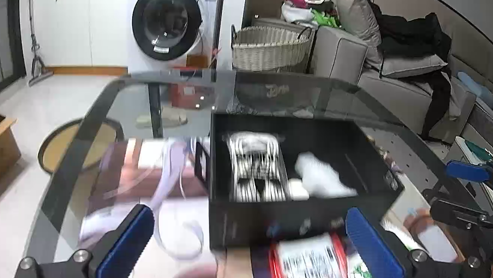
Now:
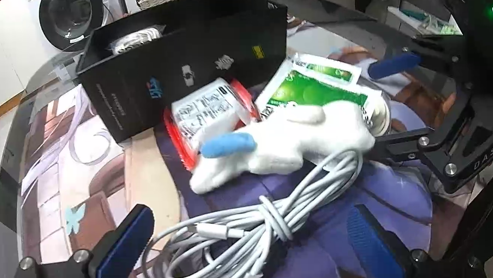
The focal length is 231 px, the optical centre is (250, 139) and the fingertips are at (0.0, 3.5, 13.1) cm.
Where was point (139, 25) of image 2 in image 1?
[259, 125]
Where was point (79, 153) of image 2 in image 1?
[164, 239]
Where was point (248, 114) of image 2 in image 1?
out of view
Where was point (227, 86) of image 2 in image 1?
[332, 248]
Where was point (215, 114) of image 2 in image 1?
out of view
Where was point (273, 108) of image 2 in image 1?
out of view
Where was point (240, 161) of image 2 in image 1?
out of view
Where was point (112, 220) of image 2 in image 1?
out of view
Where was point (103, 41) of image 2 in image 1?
[220, 127]
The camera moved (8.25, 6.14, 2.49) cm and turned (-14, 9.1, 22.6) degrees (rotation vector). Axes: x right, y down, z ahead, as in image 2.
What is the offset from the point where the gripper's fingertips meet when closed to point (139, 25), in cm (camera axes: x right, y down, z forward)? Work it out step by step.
Same point in image 1: (259, 125)
Lens distortion: too large to triangulate
Depth ≈ 21.4 cm
Right of the camera ≈ -12.6 cm
Down from the camera ≈ -12.7 cm
From the fingertips = (right, down, depth) - fingertips = (-12.6, -12.7, 21.4) - (0.0, 3.5, 13.1) = (-12.6, -16.2, 8.3) cm
If I closed now, would that point be between the fingertips? no
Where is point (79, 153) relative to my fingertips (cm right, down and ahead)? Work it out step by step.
Same point in image 1: (164, 239)
Lens distortion: too large to triangulate
Depth ≈ 17.3 cm
Right of the camera ≈ -16.2 cm
Down from the camera ≈ 1.3 cm
From the fingertips = (right, down, depth) - fingertips = (-16.2, 1.3, 17.3) - (0.0, 3.5, 13.1) = (-16.2, -2.2, 4.2) cm
If I closed now, would that point be between the fingertips? no
